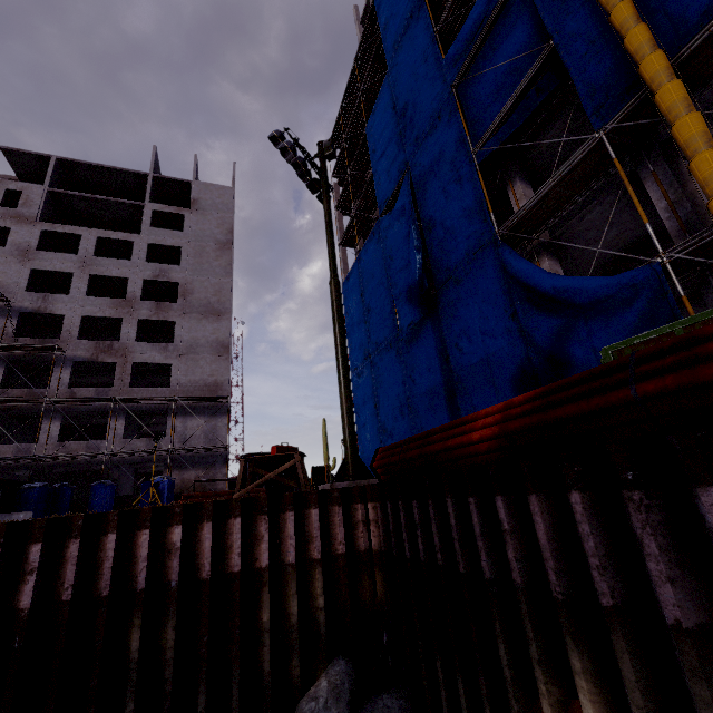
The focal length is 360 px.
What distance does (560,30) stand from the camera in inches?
415

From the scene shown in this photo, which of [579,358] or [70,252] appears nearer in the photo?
[579,358]

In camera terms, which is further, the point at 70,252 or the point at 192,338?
the point at 70,252

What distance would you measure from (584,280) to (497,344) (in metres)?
3.87

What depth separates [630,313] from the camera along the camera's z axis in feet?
27.4

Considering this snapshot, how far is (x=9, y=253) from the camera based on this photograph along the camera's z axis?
2903 cm

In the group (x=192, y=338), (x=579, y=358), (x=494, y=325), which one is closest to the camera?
(x=579, y=358)

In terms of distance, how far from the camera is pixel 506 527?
3.91 metres

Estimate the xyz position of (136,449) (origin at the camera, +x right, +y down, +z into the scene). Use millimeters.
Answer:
(-16625, 7029, 26938)

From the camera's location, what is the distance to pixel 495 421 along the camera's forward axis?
174 inches

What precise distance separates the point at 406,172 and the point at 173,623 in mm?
20809

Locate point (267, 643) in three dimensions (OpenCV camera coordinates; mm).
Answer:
(-1528, 4948, 6148)

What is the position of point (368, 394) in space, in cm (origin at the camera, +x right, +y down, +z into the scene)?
(77, 253, 2348)

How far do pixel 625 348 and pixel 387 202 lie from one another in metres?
18.5

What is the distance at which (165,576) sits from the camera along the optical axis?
6098mm

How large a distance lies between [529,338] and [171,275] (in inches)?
1263

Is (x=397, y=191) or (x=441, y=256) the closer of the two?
(x=441, y=256)

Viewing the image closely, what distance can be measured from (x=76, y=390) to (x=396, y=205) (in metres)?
26.9

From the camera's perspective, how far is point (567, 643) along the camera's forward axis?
3.20 m

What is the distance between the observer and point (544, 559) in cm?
345

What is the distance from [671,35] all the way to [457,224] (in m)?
7.75

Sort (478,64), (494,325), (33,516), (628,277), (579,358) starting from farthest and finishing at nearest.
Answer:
(33,516)
(478,64)
(494,325)
(579,358)
(628,277)

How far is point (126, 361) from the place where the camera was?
28969 millimetres
